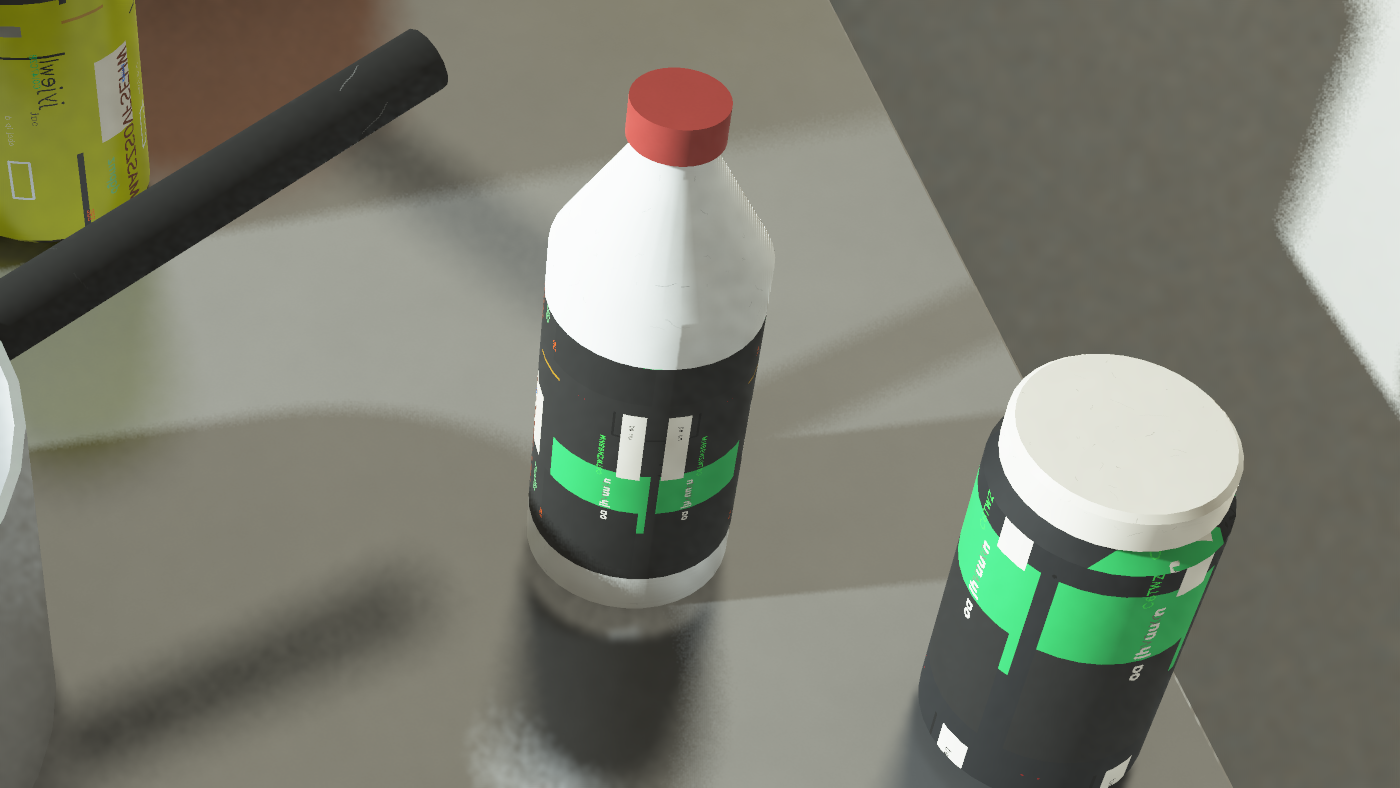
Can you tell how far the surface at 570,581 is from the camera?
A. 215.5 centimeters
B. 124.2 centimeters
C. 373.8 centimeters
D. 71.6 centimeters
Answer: D
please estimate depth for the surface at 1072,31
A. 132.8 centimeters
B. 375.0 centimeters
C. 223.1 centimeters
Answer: A
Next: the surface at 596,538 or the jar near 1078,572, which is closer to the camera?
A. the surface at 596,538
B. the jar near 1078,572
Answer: B
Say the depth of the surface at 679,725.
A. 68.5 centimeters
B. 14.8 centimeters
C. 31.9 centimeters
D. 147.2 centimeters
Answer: A
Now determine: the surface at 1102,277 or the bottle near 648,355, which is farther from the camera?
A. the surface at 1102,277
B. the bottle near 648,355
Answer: A
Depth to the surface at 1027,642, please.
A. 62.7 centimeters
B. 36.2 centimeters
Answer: A
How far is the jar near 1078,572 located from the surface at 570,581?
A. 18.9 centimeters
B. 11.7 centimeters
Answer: A
